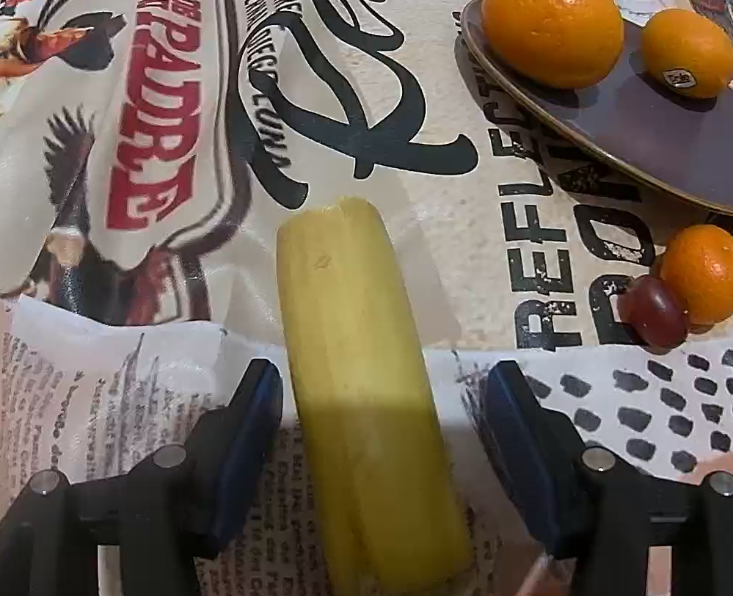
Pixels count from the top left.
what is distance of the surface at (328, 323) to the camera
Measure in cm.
Around 10.6 cm.
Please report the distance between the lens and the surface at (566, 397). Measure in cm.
Around 12.6 cm.
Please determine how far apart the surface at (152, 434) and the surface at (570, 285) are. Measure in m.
Around 0.137 m.
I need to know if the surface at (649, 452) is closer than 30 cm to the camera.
Yes.
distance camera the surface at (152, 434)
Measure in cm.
Around 10.7 cm.
